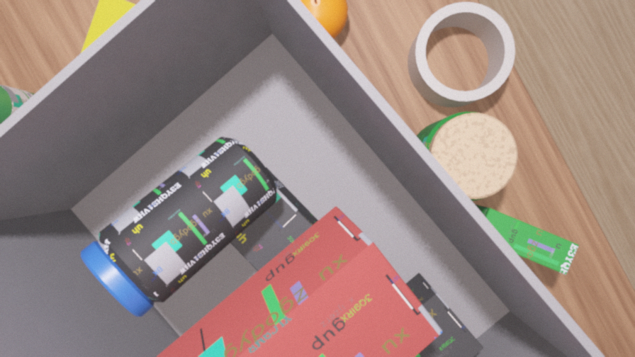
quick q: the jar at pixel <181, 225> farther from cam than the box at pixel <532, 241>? No.
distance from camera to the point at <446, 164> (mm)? 407 mm.
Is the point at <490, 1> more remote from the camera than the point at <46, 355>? Yes.
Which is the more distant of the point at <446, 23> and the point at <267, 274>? The point at <446, 23>.
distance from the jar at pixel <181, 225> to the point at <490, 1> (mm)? 1192 mm.
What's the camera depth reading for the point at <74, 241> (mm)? 480 mm.
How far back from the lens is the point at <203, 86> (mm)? 493 mm.
